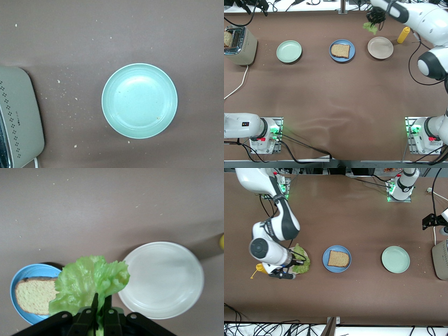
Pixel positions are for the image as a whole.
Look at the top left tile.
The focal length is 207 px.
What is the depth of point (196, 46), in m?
0.54
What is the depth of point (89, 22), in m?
0.53
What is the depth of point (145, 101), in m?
0.56
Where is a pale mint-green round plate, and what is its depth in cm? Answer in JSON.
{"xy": [139, 100], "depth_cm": 55.8}
